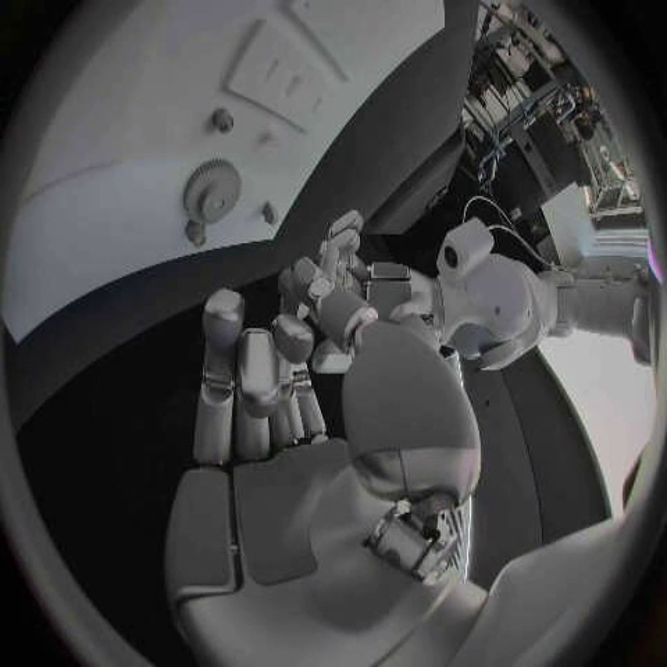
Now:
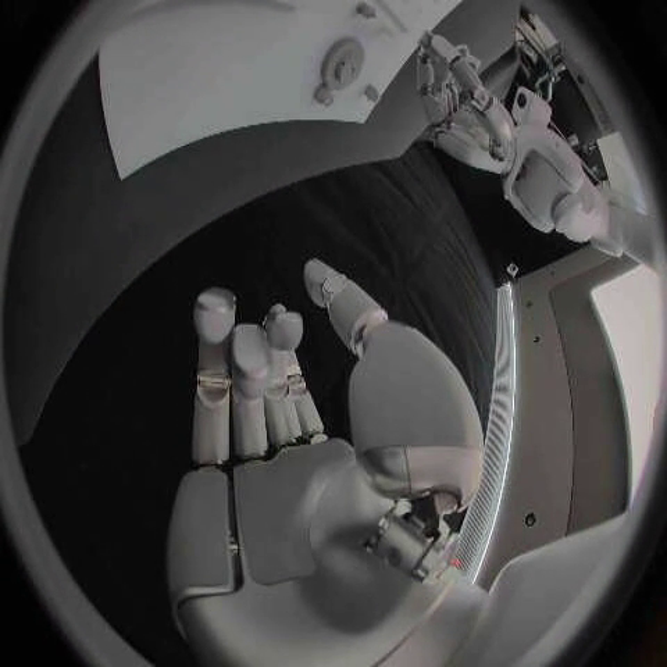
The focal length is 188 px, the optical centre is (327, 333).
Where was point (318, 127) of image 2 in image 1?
[211, 254]
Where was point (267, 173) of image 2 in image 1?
[159, 305]
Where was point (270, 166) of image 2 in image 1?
[160, 299]
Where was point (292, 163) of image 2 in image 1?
[189, 290]
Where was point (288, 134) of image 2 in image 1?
[171, 270]
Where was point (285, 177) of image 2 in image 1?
[185, 302]
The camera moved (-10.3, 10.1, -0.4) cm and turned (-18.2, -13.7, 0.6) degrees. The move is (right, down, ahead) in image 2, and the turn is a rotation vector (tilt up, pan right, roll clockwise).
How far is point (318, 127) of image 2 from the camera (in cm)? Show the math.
Same point in image 1: (211, 254)
Lens distortion: too large to triangulate
Estimated depth ≈ 23.4 cm
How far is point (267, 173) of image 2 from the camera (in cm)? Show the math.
Same point in image 1: (159, 305)
Lens distortion: too large to triangulate
Estimated depth ≈ 25.3 cm
